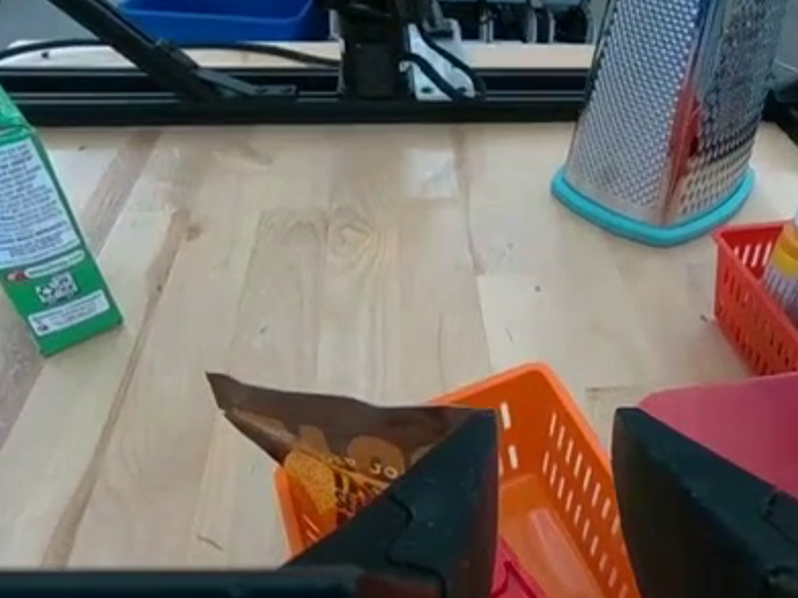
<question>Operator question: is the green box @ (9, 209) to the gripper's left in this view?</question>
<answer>yes</answer>
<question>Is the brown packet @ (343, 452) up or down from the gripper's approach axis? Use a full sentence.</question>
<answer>In the gripper's frame, pointing straight at the brown packet @ (343, 452) requires the gripper to move down.</answer>
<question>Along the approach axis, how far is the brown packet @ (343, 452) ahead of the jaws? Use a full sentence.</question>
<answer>Along the tool axis, the brown packet @ (343, 452) sits beyond the tool tip by 6.7 cm.</answer>
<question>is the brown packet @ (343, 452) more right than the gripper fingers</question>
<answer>no</answer>
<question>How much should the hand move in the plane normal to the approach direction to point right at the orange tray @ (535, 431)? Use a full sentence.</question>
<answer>In gripper coordinates, pointing the fingers straight at the orange tray @ (535, 431) calls for a shift of 0.8 cm to the right and 8.5 cm down.</answer>
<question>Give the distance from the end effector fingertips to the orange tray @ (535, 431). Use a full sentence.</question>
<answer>From the end effector fingertips to the orange tray @ (535, 431) it is 17.2 cm.</answer>
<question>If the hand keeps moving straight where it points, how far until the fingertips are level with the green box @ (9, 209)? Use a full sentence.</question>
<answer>Measured along the approach axis, the fingertips are short of the green box @ (9, 209) by 19.6 cm.</answer>
